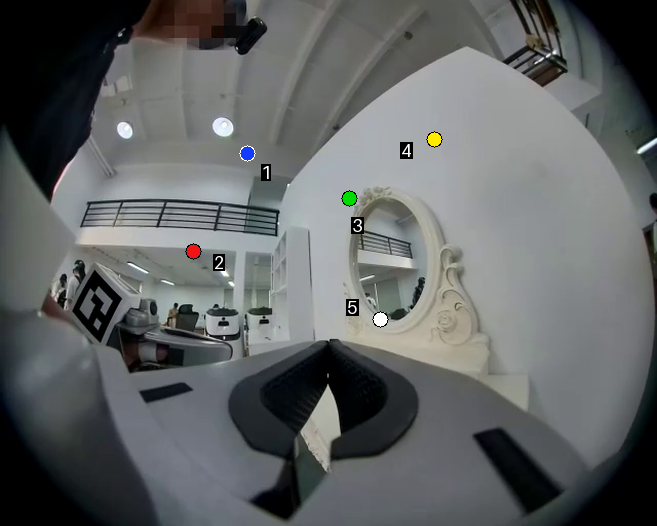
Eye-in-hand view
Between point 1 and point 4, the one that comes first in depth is point 4.
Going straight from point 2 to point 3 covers 403 cm.
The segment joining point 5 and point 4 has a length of 80 cm.
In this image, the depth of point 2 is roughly 309 cm.
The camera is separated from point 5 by 65 cm.
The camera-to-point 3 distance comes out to 100 cm.
